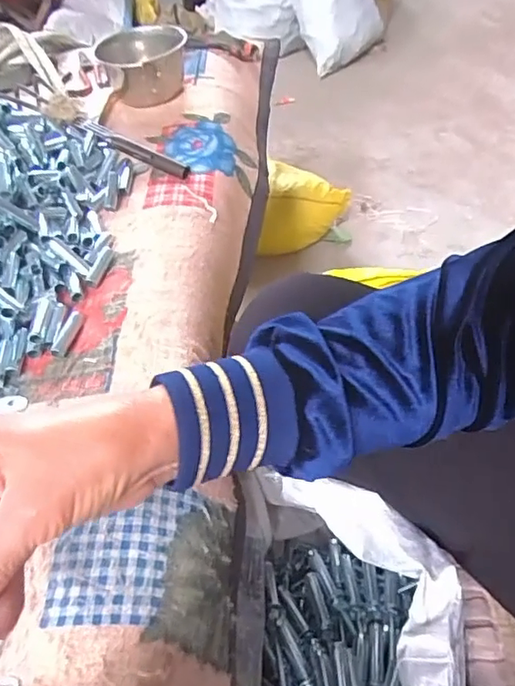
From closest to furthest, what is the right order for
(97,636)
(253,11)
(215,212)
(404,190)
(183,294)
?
(97,636), (183,294), (215,212), (404,190), (253,11)

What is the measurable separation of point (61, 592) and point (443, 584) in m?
0.253

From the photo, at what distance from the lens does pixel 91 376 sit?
41.7cm

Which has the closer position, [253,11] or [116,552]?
[116,552]

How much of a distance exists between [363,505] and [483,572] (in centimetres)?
10.5

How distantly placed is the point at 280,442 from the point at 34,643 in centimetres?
16.8

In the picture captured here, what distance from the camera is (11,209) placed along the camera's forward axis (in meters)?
0.496

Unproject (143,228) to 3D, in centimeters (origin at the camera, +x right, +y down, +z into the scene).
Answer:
(-11.2, -11.2, 54.0)

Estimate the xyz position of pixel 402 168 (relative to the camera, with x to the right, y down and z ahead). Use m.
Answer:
(0.416, -0.500, 1.576)

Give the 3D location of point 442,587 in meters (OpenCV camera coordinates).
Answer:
(0.129, 0.171, 0.384)

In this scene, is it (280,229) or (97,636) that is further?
(280,229)

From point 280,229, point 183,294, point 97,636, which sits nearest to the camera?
point 97,636

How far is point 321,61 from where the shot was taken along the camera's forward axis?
202.3 centimetres

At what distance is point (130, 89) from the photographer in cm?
70.6

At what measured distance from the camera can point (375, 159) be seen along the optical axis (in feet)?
5.310

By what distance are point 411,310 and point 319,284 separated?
4.75 inches

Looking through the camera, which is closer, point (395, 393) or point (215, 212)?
point (395, 393)

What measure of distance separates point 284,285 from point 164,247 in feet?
0.456

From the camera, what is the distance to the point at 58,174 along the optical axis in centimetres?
55.9

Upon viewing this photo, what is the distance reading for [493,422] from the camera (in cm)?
33.5

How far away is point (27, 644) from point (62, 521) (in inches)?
4.42

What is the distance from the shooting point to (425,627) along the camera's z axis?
375mm

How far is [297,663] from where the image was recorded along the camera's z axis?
1.430 ft
